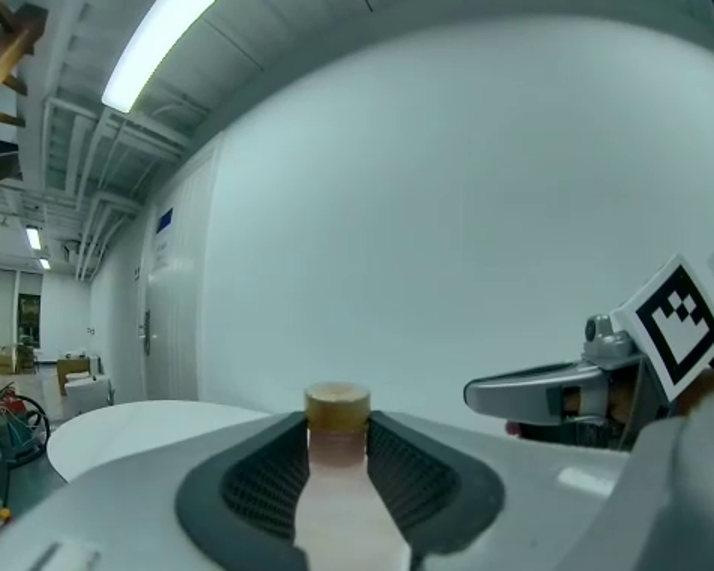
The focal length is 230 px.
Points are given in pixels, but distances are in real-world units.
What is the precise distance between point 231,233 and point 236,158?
399 millimetres

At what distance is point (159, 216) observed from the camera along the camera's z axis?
4.204ft

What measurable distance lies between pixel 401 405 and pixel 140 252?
220.4 centimetres

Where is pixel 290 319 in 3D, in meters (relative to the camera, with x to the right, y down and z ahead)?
(-0.200, 0.104, 0.653)

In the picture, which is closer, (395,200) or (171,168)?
(395,200)

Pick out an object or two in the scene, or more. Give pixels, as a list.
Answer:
- small container (341, 514)

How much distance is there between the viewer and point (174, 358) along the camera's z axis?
3.151ft

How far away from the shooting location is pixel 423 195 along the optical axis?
0.537m

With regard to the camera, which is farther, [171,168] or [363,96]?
[171,168]

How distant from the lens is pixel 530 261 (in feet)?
1.397

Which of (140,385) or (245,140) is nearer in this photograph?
(245,140)

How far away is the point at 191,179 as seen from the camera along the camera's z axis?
1.103 meters

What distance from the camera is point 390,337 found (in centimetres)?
52.9

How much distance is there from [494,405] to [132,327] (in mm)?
2339

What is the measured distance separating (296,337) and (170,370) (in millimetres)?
996

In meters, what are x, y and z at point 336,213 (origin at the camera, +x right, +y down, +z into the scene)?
(-0.056, -0.207, 0.631)

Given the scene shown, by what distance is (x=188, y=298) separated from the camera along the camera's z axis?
930 millimetres

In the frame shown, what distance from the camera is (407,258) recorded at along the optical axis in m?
0.537
